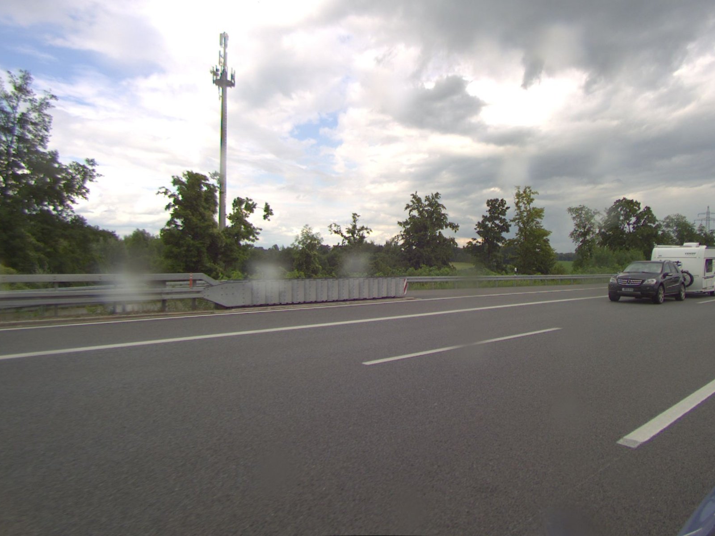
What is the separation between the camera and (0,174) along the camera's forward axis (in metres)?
25.1

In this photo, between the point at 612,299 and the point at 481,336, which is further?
the point at 612,299

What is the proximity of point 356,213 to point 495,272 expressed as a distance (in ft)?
43.0

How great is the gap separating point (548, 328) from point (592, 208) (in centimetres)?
6444

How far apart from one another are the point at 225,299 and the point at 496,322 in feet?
27.6

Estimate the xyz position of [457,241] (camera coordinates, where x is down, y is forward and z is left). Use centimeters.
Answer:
(-278, 4774, -1088)

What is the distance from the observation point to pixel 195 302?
14198 mm

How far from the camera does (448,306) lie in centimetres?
1500

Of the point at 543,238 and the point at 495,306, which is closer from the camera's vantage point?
the point at 495,306

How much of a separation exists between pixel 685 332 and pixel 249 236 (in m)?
25.8

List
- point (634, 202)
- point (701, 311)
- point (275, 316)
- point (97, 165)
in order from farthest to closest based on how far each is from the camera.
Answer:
point (634, 202)
point (97, 165)
point (701, 311)
point (275, 316)

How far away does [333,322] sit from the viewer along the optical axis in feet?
36.8

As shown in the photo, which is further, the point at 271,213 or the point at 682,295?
the point at 271,213

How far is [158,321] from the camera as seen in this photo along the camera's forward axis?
37.7ft

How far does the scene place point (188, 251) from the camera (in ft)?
97.9

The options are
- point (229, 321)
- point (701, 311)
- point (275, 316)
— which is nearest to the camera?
point (229, 321)

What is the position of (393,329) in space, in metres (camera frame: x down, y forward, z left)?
(1.34, 10.02, -0.83)

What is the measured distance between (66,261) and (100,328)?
2283 centimetres

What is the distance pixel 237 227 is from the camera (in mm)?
30234

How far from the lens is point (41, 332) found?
9.75m

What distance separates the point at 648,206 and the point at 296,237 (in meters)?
58.7

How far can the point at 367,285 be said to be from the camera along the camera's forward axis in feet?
59.1

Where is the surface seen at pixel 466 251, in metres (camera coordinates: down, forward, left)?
(-1.66, 45.20, -11.23)
